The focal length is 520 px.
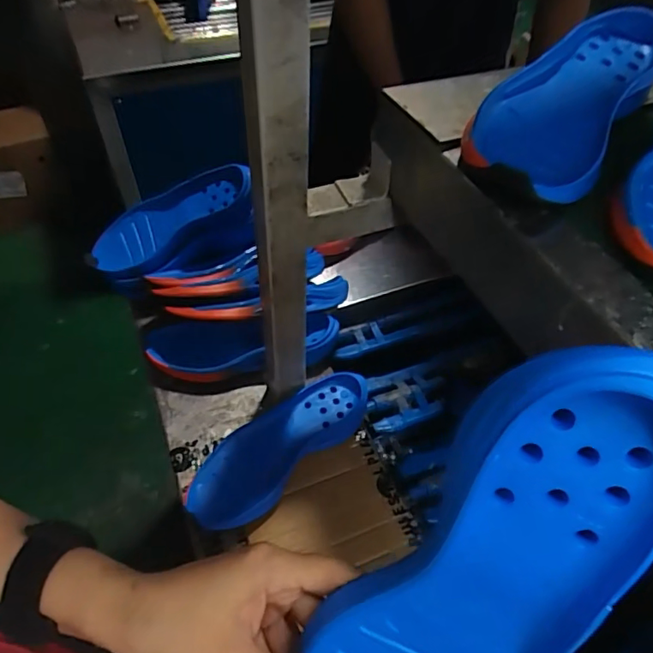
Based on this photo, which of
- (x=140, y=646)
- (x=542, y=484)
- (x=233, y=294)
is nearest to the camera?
(x=542, y=484)

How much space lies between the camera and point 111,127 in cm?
150.7

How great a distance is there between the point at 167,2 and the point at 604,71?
1804mm

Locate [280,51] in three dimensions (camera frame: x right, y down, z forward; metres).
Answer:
(-0.032, -0.186, 0.358)

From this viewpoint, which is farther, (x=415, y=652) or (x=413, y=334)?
(x=413, y=334)

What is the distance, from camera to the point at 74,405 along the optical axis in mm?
1585

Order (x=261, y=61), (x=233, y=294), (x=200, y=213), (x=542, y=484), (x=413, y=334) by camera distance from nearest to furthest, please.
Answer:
1. (x=542, y=484)
2. (x=261, y=61)
3. (x=233, y=294)
4. (x=200, y=213)
5. (x=413, y=334)

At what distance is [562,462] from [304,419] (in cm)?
46.0

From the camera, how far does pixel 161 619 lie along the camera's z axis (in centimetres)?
24.8

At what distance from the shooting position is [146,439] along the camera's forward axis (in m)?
1.50

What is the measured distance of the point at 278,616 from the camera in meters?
0.28

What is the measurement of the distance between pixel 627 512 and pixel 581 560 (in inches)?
1.12

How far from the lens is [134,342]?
64.95 inches

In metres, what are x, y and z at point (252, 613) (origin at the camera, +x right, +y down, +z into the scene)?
(-0.038, 0.145, 0.258)

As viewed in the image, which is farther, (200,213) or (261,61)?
(200,213)

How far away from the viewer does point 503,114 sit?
0.38m

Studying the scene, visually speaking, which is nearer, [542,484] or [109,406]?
[542,484]

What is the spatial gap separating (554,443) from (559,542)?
0.148 ft

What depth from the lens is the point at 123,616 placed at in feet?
0.81

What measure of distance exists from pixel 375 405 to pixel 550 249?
450mm

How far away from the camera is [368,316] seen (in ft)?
2.73

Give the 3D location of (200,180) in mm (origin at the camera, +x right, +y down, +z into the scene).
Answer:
(-183, -211, 759)

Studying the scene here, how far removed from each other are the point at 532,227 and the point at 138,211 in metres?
0.62
